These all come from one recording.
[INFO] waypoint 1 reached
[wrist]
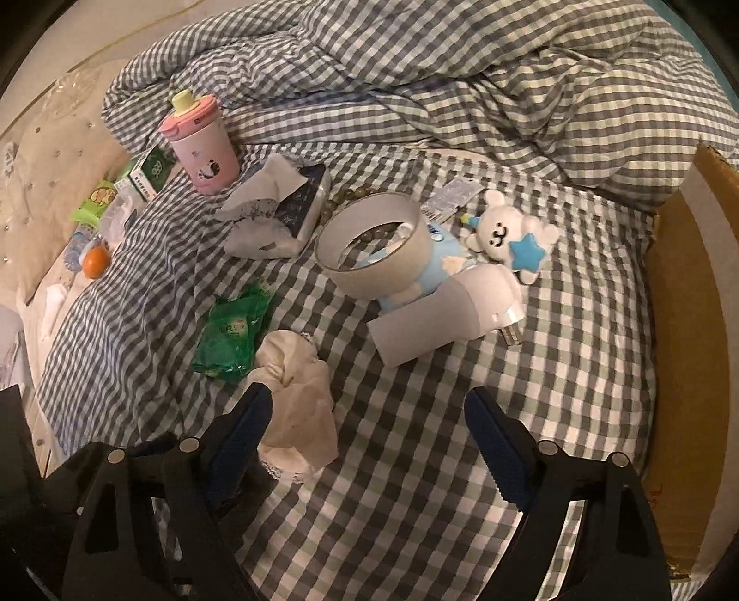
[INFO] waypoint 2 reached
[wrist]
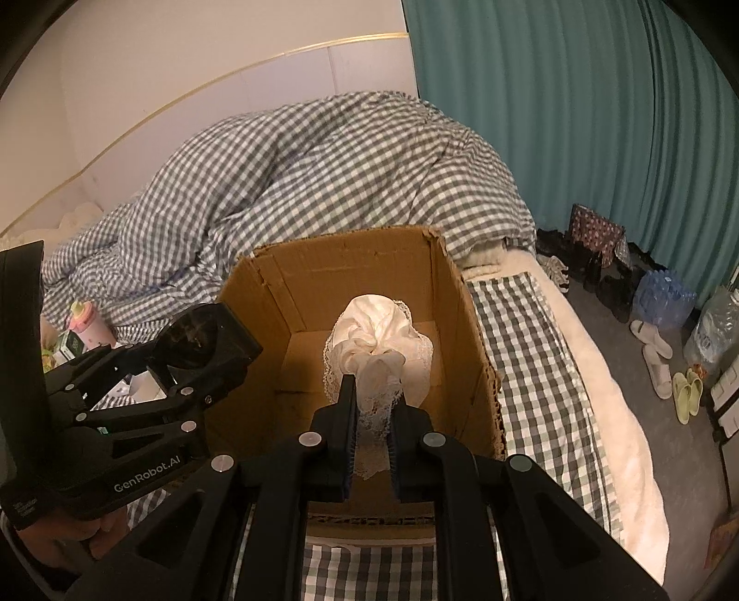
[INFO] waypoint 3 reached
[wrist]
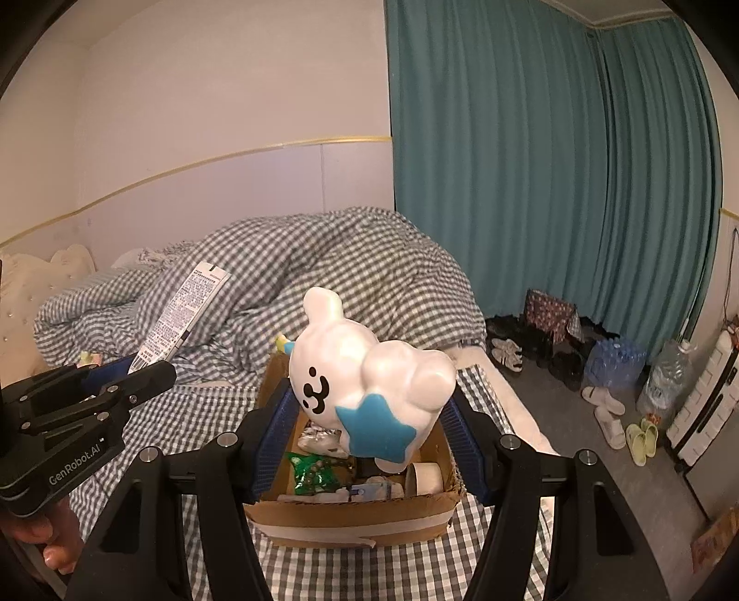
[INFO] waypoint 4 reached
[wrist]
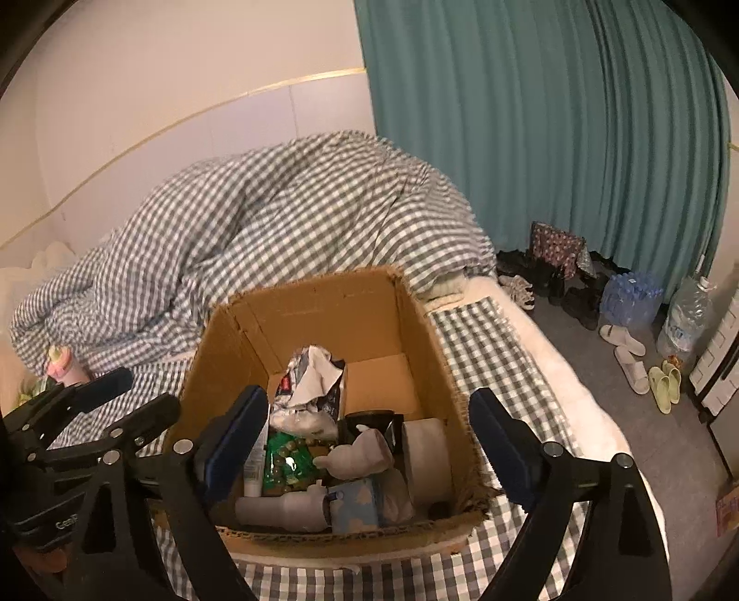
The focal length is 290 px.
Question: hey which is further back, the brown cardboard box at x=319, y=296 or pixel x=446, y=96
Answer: Pixel x=446, y=96.

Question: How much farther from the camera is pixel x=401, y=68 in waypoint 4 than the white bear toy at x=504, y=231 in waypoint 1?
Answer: 0.733 meters.

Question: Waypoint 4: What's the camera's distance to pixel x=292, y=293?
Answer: About 0.326 meters.

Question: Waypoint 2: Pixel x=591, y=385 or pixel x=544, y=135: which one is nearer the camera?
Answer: Pixel x=591, y=385.

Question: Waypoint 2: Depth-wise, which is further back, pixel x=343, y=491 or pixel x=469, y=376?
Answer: Pixel x=469, y=376.

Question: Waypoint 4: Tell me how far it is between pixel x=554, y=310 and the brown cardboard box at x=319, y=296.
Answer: About 1.372 meters.

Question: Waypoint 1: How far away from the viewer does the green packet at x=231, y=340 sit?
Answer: About 0.176 meters.

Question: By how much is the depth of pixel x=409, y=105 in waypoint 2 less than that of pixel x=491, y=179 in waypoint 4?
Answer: 0.878 meters.

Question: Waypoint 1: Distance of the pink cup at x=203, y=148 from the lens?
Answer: About 0.285 meters.

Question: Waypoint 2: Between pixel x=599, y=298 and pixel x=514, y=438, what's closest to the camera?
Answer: Pixel x=514, y=438.

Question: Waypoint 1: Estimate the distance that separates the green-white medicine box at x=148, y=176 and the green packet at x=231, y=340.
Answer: About 0.434 meters.

